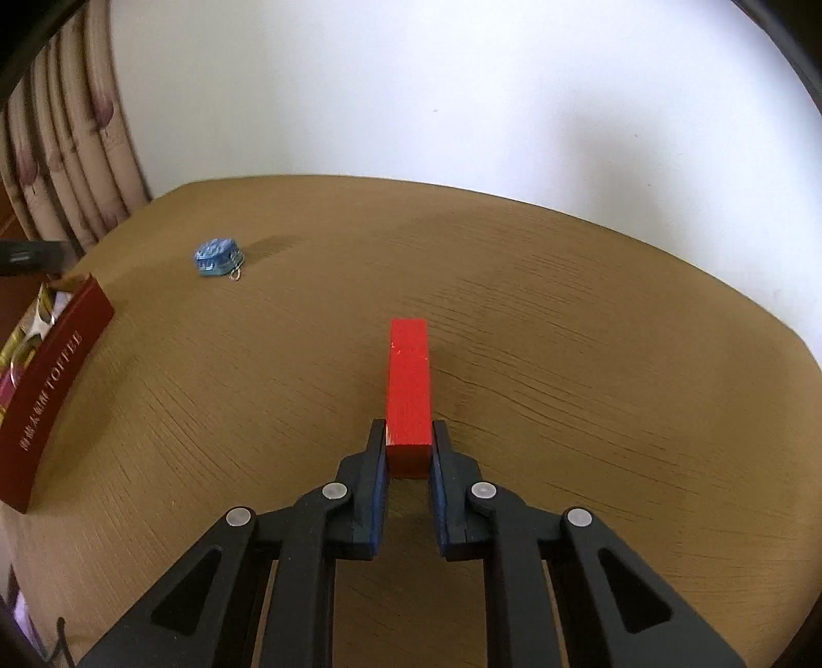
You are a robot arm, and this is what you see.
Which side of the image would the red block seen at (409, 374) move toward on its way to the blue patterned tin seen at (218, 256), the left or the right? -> left
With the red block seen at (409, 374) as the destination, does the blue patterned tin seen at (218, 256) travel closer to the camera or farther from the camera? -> closer
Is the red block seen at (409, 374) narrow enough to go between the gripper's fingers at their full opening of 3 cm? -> yes
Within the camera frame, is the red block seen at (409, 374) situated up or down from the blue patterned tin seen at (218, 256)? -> down
